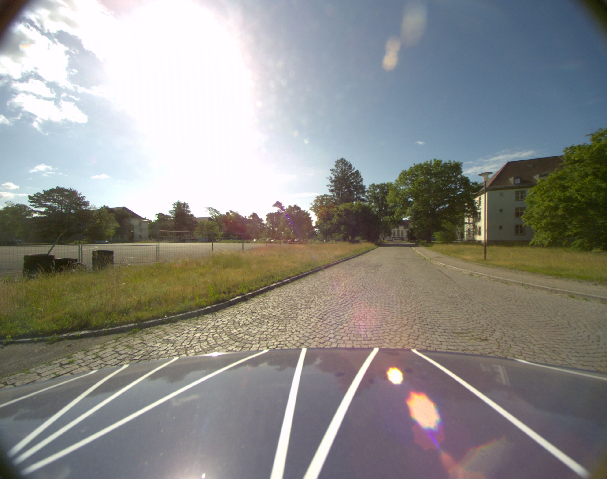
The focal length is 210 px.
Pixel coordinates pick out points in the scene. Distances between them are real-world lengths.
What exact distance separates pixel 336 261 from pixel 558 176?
20.1 metres

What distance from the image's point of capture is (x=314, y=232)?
6020cm

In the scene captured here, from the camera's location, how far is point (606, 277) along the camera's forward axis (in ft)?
22.8

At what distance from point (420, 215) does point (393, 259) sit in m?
30.6

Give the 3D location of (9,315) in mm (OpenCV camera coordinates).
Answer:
(-5595, 1387, 4032)

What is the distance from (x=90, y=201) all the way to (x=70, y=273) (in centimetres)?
9722

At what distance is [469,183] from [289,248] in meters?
40.8

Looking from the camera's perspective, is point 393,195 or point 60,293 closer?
point 60,293

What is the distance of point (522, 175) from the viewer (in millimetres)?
45815

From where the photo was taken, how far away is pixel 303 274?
9.83 metres

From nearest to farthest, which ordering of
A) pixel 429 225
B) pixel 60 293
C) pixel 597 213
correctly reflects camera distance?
pixel 60 293 < pixel 597 213 < pixel 429 225

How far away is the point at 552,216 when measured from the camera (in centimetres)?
1610

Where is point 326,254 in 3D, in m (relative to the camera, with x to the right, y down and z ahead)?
(1.80, 1.05, 17.45)

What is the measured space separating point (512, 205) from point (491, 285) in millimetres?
51171

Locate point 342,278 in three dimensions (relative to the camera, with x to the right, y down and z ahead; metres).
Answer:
(1.67, 1.63, 9.46)

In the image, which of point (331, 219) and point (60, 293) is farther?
point (331, 219)

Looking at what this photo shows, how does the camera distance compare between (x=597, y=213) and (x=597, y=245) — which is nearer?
(x=597, y=213)

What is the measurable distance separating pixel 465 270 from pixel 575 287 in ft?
13.5

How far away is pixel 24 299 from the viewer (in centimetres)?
469

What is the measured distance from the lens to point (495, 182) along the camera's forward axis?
46608 mm

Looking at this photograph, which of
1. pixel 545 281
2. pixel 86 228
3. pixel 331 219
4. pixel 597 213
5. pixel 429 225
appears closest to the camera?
pixel 545 281

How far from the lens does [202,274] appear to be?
8.78 metres

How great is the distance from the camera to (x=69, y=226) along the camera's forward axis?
72859mm
